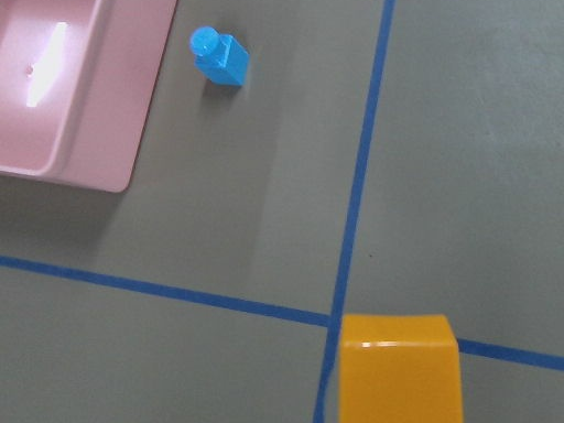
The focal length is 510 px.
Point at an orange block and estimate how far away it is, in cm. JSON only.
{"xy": [400, 362], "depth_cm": 13.9}
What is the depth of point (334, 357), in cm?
40.5
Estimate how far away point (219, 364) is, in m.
0.424
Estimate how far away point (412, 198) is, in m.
0.419
